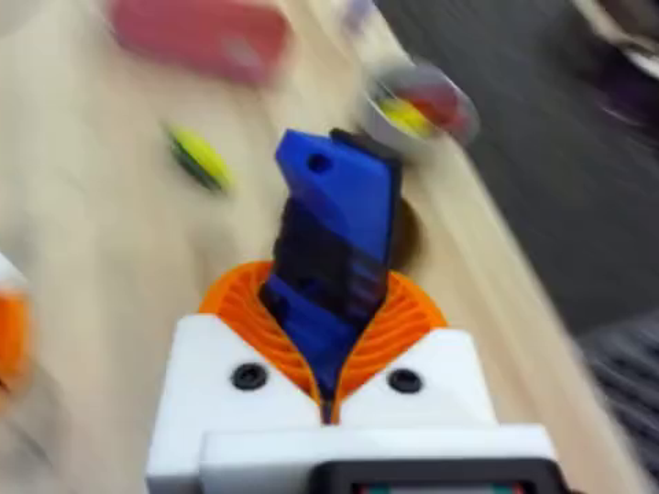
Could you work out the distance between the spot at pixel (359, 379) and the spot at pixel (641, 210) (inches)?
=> The distance is about 110.7in.
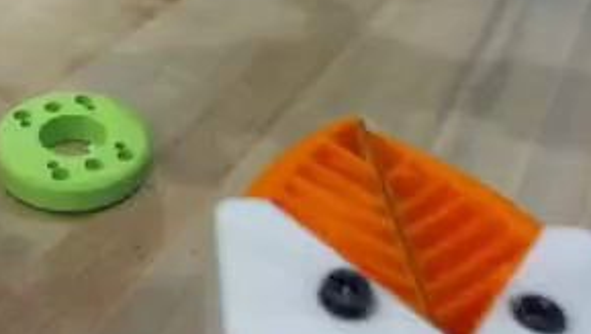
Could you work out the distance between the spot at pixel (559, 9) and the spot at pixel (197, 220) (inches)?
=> The distance is about 16.8in.
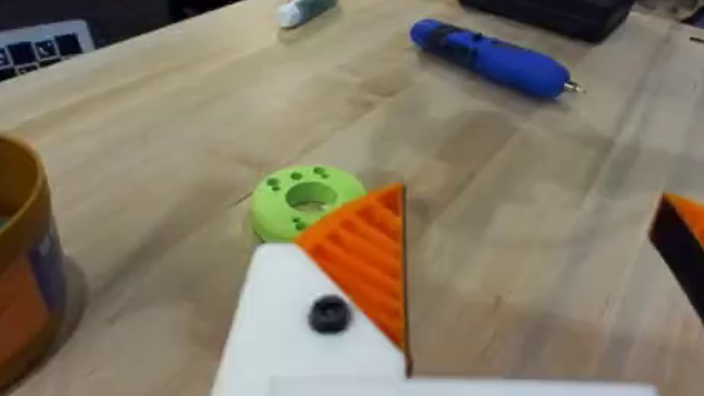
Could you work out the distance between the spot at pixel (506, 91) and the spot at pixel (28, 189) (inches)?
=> The distance is about 18.6in.
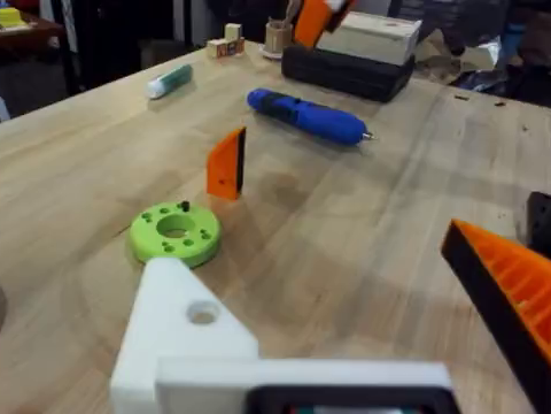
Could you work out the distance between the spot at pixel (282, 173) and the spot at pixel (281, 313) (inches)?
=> The distance is about 9.3in.
